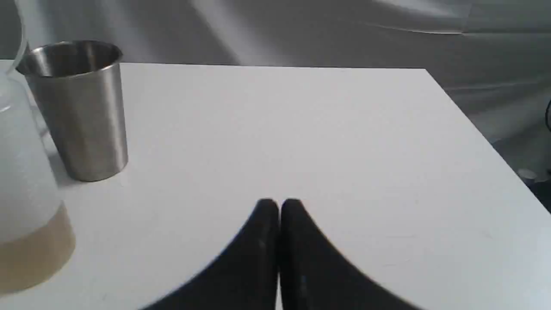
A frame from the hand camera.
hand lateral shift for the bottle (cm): left: 17.6
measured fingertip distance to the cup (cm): 30.1
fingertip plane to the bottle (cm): 13.0
